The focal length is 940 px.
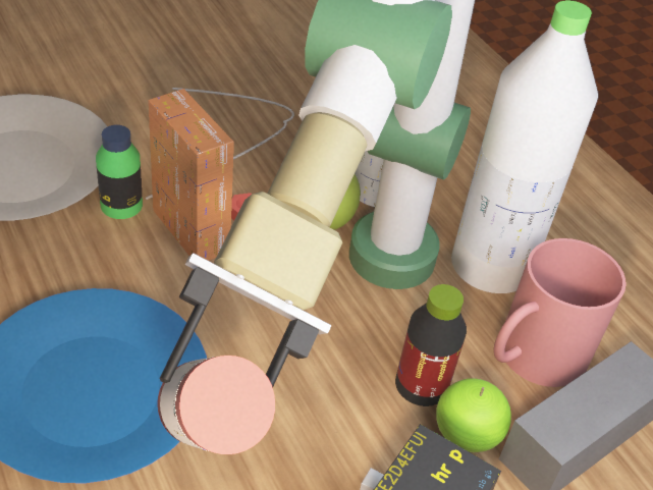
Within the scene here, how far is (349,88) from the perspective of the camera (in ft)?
1.943

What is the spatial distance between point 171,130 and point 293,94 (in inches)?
13.25

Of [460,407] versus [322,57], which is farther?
[460,407]

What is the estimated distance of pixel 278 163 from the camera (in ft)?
3.654

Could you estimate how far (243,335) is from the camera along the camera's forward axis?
92.3 cm

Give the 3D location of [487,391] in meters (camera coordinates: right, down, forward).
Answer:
(0.140, 0.128, 0.830)

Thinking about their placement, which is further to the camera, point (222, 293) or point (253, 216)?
point (222, 293)

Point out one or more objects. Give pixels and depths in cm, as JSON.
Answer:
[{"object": "bottle", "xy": [217, 404], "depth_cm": 50.3}]

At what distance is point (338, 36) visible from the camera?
23.76 inches

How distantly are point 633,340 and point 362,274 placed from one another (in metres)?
0.281

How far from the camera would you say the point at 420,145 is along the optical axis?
86.2cm

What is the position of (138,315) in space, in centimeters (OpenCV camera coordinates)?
(-18.4, 6.9, 90.8)

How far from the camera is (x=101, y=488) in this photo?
78.9 cm

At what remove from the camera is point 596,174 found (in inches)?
45.47

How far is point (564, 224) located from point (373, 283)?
0.252m

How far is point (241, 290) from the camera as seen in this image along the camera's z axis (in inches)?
22.59

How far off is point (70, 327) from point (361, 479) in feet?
1.028
